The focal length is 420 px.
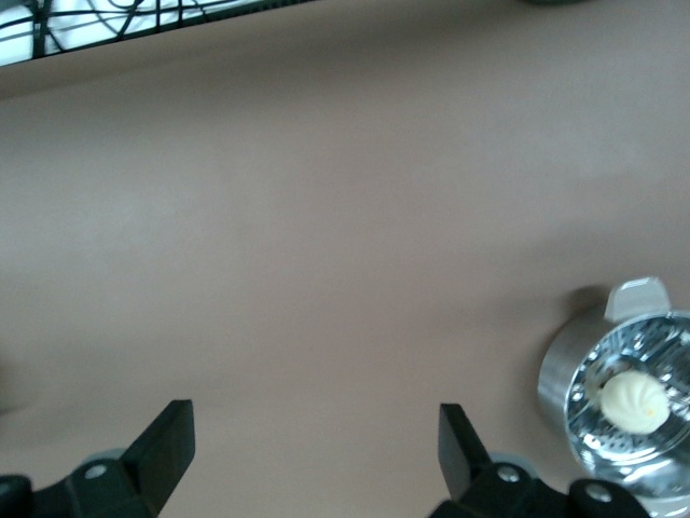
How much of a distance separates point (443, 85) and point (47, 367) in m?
0.663

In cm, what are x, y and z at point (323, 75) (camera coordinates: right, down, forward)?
(-3.1, -24.0, 53.9)

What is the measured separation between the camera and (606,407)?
0.568 metres

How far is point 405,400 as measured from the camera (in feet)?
1.916

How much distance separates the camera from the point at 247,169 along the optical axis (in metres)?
0.550

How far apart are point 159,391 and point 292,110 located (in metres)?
0.427

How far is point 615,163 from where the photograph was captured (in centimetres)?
55.1

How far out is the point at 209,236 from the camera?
55.9 centimetres

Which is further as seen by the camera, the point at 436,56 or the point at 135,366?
the point at 135,366

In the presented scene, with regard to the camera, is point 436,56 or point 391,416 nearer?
point 436,56

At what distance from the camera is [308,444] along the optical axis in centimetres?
59.0

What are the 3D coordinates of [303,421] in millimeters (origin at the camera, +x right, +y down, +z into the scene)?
(-62, 226, 587)

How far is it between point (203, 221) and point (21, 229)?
24.8 centimetres

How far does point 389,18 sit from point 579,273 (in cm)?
42.2

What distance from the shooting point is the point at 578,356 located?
1.666 ft

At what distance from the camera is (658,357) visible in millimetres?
575

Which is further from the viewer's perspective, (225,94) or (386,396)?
(386,396)
